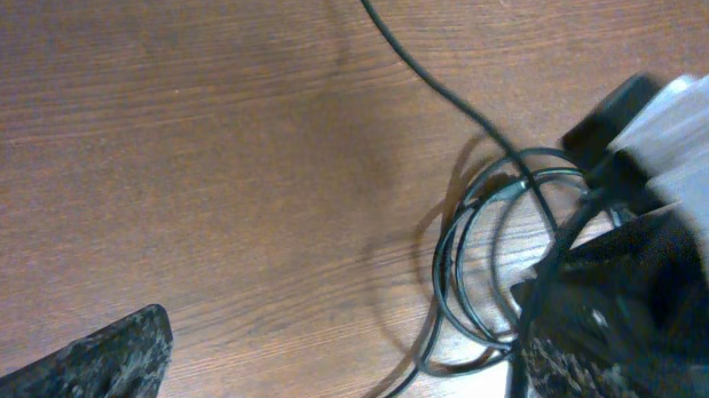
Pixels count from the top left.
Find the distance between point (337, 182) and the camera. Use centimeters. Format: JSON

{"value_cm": 29.2}

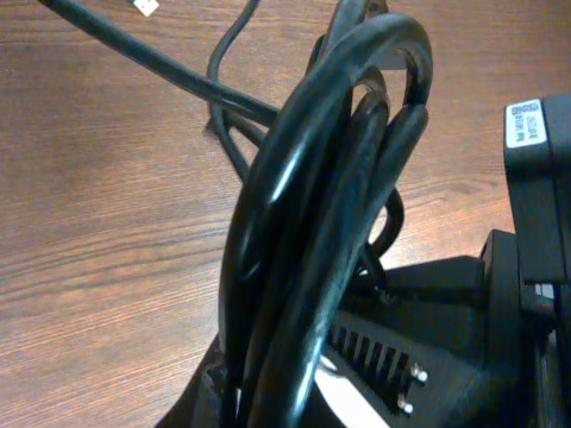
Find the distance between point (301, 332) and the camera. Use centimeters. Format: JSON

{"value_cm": 6.1}

